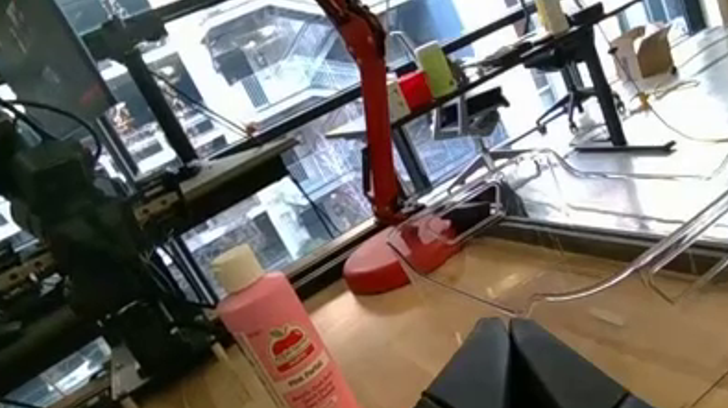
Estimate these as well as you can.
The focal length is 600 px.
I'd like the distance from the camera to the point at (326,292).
2.5 feet

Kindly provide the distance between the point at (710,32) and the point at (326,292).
16.2 feet

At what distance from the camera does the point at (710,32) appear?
14.8 feet

